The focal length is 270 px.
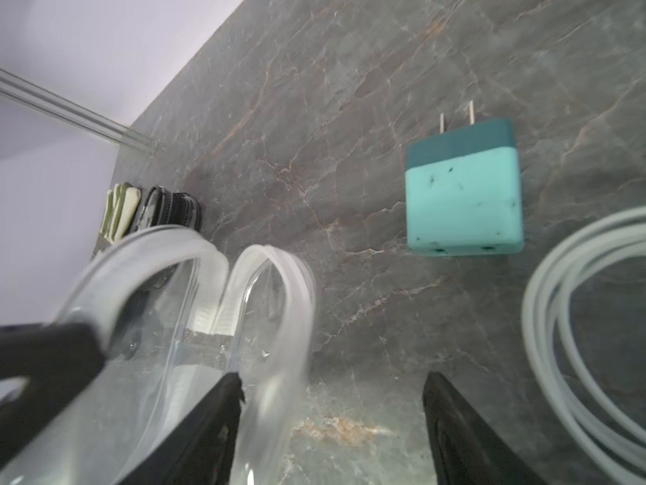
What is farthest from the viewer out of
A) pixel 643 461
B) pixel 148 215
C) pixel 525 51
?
pixel 148 215

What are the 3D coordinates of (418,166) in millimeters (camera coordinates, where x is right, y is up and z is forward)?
(40, 30, 113)

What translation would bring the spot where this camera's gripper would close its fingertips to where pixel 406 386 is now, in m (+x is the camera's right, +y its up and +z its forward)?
(0.035, -0.013, 0.028)

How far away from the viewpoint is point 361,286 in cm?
15.0

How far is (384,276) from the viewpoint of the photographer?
14.2 cm

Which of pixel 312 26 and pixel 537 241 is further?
pixel 312 26

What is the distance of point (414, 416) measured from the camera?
12.1 centimetres

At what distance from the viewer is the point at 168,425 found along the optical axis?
4.84 inches

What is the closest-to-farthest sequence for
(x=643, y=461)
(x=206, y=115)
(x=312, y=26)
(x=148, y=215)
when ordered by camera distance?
(x=643, y=461) < (x=312, y=26) < (x=148, y=215) < (x=206, y=115)

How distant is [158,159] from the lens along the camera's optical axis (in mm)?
405

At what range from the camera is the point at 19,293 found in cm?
47.4

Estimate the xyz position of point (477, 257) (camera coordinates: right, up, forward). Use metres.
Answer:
(0.068, -0.006, 0.117)

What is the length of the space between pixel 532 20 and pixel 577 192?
82 millimetres

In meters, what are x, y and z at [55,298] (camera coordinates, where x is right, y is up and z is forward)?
(-0.479, -0.093, 0.501)

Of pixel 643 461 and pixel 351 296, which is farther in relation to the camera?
pixel 351 296

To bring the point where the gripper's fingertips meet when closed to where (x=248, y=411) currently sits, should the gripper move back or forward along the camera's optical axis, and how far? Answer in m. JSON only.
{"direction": "forward", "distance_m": 0.020}

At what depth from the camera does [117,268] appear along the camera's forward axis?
0.089 m

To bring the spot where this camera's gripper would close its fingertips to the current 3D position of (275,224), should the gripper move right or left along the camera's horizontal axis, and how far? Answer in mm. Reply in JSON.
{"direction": "left", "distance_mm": 39}

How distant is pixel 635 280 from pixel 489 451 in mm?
77

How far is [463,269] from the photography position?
4.70 inches

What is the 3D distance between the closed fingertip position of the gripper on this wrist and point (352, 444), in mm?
60

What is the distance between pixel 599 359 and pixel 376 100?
156 mm

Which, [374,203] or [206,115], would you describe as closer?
[374,203]

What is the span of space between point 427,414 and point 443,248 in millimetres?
56

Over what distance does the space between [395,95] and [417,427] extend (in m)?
0.163

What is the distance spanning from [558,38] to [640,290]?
0.101 m

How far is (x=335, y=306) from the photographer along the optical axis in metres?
0.158
